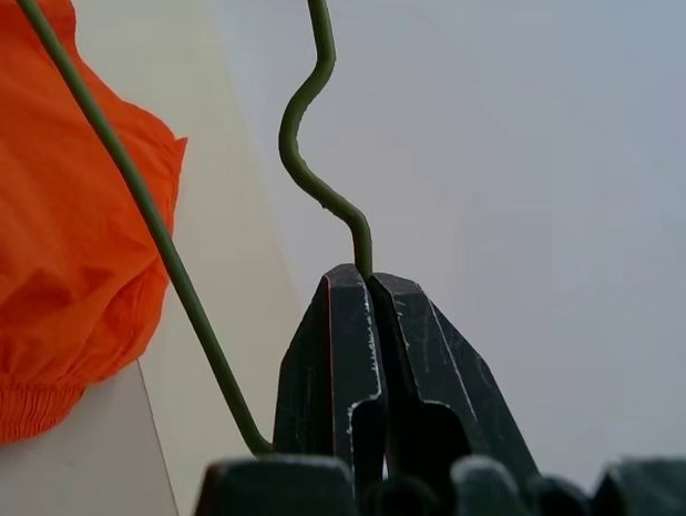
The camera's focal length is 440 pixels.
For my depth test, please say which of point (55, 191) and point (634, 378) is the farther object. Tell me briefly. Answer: Point (634, 378), I'd say.
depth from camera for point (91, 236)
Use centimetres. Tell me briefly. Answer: I'd say 24.2 centimetres.
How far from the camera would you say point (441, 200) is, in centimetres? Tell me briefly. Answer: Point (441, 200) sits about 54.0 centimetres away.
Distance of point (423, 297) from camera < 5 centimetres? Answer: no
